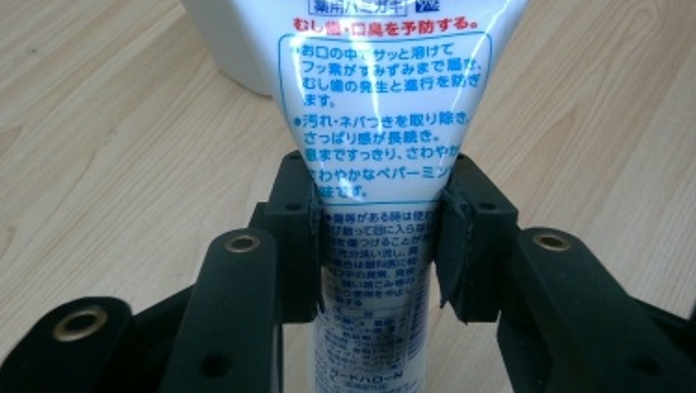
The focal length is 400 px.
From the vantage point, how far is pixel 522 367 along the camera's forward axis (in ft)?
0.243

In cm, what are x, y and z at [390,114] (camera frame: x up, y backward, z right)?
(1.8, -8.7, 0.9)

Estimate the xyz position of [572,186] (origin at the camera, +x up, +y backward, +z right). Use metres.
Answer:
(0.006, -0.223, 0.125)

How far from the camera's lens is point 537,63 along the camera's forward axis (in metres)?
0.260

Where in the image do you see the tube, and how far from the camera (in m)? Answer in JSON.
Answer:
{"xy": [373, 125], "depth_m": 0.088}

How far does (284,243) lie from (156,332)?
2.8 cm

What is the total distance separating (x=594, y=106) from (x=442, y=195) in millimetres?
203

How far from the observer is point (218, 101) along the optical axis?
269 mm

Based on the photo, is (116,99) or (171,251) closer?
(171,251)

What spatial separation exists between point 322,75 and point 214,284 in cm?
4.7

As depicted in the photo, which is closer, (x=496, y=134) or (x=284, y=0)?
(x=284, y=0)

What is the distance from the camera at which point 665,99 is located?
0.242 meters

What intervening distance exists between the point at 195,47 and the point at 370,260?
25.9 centimetres

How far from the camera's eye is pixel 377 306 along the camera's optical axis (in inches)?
3.98

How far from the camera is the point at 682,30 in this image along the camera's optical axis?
0.859 ft

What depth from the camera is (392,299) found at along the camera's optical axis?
0.101 m

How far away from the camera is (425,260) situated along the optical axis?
101 mm

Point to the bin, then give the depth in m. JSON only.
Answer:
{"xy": [221, 32], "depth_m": 0.223}

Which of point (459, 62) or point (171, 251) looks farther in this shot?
point (171, 251)
